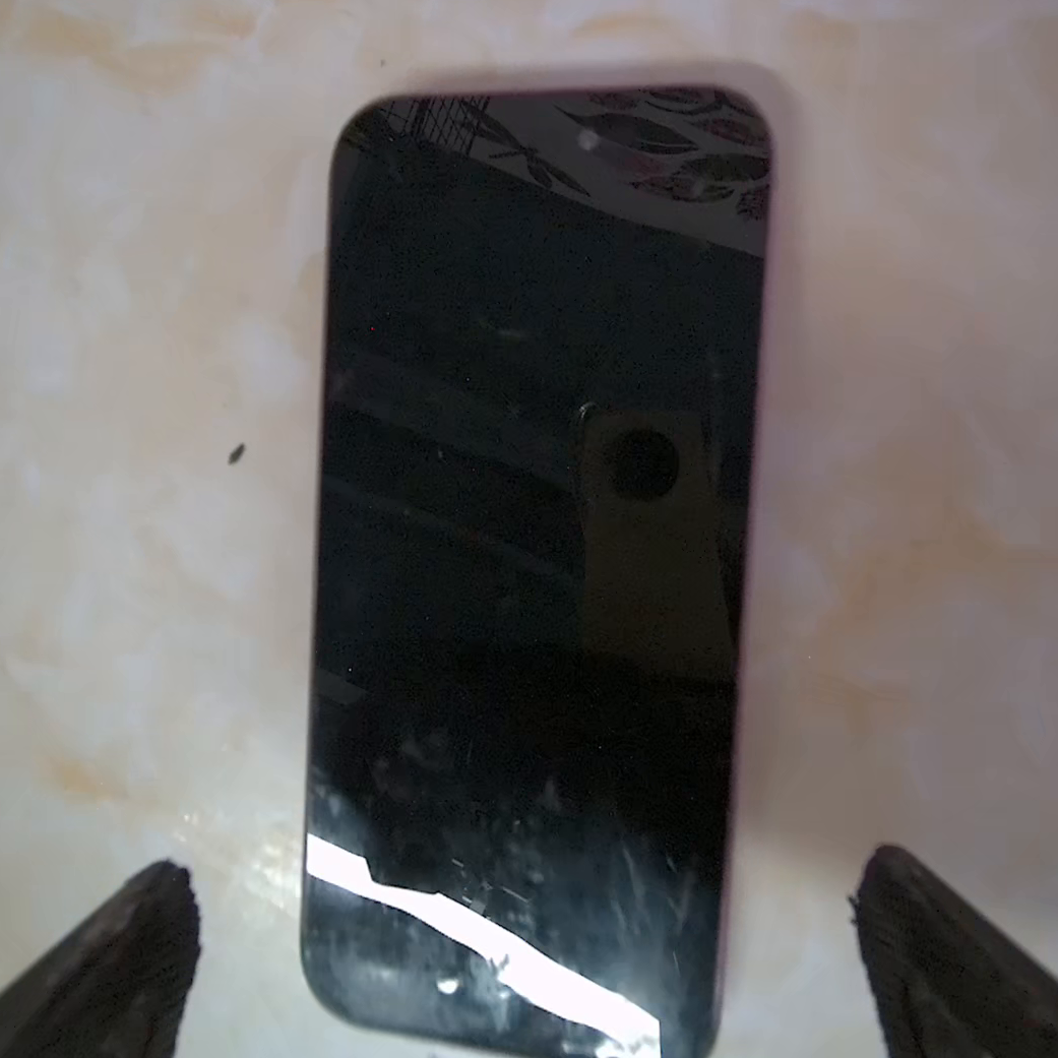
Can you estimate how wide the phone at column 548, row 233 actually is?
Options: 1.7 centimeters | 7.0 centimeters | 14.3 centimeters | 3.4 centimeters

7.0 centimeters

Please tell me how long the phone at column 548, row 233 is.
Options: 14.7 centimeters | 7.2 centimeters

14.7 centimeters

